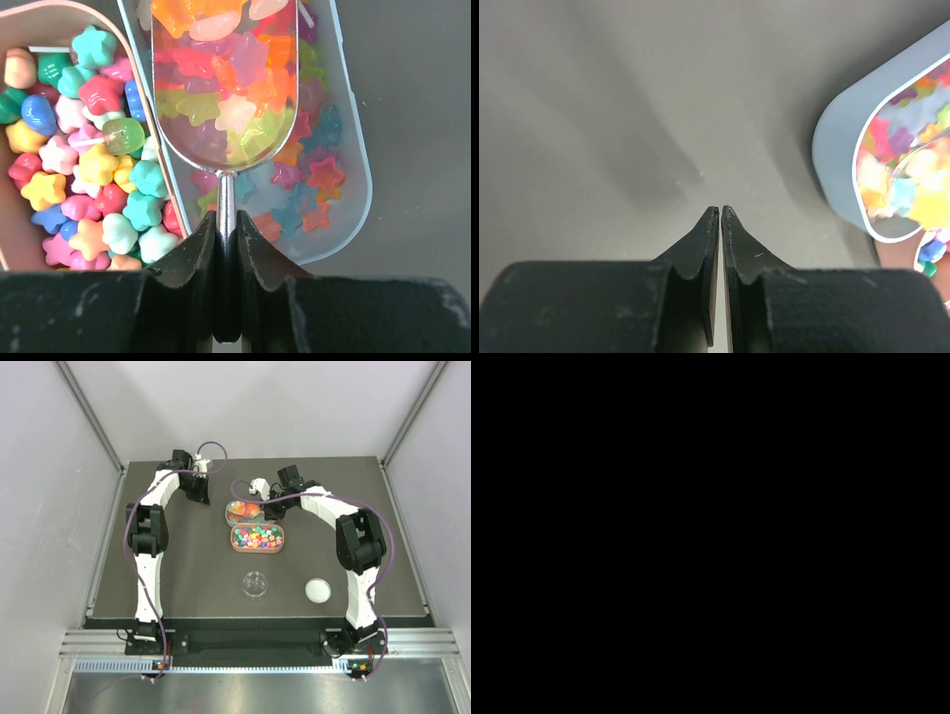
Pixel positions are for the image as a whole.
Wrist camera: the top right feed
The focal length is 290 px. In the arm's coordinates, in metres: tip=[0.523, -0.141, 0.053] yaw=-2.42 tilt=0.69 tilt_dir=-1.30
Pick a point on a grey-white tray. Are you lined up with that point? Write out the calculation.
Grey-white tray: at (838, 147)
Spot straight below the gripper: (705, 197)
Gap right in the picture ≈ 0.068 m
Gap up in the picture ≈ 0.031 m
Picture right, in the arm's axes = (cos(yaw), sin(yaw)) = (cos(-2.42), sin(-2.42)) = (-0.751, -0.661)
Picture up, in the arm's axes = (-sin(yaw), cos(yaw)) = (0.661, -0.751)
Move = gap right * picture right + gap up * picture up = 0.068 * (-0.751, -0.661) + 0.031 * (0.661, -0.751) = (-0.031, -0.068) m
Goal = tip + move = (0.523, -0.141) + (-0.031, -0.068) = (0.492, -0.209) m
Length of the move = sqrt((-0.031)^2 + (-0.068)^2) = 0.075 m
Lined up (within 0.02 m)? 0.075 >= 0.02, so no
